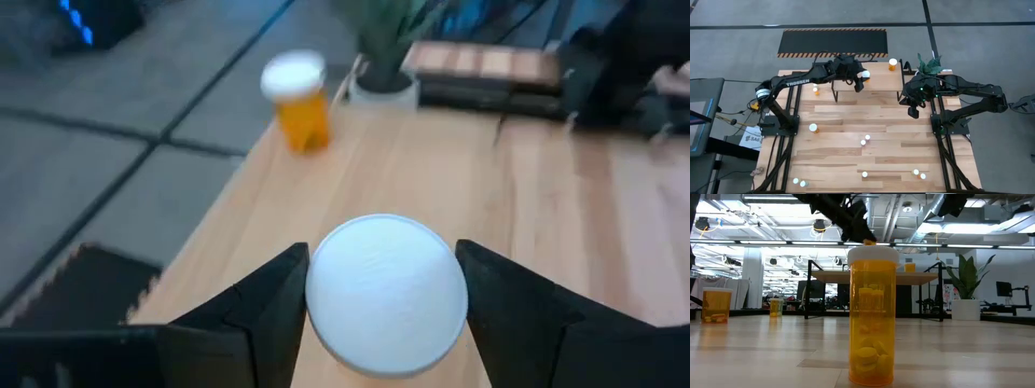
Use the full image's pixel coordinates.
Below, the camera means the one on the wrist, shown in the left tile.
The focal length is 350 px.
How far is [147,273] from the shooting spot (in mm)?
1374

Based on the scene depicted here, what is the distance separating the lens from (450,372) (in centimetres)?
30.9

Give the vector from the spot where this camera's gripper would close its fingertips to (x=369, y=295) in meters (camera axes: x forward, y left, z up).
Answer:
(-0.015, 0.004, -0.008)

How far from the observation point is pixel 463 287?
9.6cm

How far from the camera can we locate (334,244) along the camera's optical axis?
0.336 ft

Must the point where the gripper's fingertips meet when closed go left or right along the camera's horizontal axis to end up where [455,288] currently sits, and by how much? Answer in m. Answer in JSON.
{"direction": "right", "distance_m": 0.019}

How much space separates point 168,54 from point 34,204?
1369 mm

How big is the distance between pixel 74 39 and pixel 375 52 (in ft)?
10.689

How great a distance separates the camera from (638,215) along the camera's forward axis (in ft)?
1.275

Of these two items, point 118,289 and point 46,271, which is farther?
point 46,271

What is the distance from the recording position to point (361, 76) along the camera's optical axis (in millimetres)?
479

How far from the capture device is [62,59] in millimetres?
2638

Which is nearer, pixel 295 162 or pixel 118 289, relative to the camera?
pixel 295 162

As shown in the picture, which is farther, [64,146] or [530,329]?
[64,146]

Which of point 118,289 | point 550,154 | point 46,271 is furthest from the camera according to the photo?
point 46,271

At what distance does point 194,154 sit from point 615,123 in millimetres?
1780

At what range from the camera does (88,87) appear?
2.335 metres

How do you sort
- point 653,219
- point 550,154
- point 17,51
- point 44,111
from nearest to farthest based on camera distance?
point 653,219 < point 550,154 < point 44,111 < point 17,51

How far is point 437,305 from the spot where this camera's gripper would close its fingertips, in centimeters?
2.3

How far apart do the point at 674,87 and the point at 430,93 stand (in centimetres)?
33.1

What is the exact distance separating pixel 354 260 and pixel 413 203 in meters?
0.155

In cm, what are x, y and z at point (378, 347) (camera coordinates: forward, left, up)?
(8.7, -0.7, -3.8)

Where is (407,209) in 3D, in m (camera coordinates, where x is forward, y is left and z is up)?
(0.244, -0.041, -0.008)

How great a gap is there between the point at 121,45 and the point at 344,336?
3.371 m

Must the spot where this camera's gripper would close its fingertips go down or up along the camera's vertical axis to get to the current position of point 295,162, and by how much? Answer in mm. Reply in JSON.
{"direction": "up", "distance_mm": 48}

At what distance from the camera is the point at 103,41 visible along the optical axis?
262.3 centimetres

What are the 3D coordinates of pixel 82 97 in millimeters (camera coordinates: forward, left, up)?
(2263, 1744, 656)
